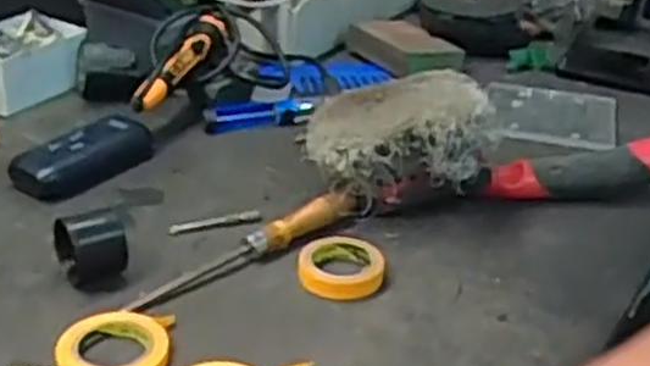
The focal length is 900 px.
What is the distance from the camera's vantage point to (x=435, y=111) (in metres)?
0.590

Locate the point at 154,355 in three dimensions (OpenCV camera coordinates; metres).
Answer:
(-0.091, 0.092, 0.478)

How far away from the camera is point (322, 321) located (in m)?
0.522

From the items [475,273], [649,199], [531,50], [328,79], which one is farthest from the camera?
[531,50]

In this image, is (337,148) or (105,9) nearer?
(337,148)

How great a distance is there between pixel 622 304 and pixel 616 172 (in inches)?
5.06

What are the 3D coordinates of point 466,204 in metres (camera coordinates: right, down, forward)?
(0.099, 0.015, 0.640)

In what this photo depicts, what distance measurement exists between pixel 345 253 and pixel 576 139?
0.877 feet

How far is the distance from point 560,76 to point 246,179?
0.360 metres

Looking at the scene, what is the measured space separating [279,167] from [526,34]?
15.11 inches

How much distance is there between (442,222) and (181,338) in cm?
21.5

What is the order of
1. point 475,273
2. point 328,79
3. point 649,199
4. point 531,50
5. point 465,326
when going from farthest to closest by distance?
1. point 531,50
2. point 328,79
3. point 649,199
4. point 475,273
5. point 465,326

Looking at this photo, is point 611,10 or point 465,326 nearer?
point 465,326

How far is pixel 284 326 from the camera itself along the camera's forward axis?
518mm

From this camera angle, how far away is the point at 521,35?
94.0cm

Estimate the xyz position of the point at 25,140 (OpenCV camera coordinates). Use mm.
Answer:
(-236, -33, 702)

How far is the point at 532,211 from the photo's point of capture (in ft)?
2.125

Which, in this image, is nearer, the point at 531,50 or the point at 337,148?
the point at 337,148

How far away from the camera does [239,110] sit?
74.1 centimetres

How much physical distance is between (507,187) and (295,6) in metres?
0.320

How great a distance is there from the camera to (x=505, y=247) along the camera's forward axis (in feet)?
1.997

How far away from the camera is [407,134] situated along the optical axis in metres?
0.588

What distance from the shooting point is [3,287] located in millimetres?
546
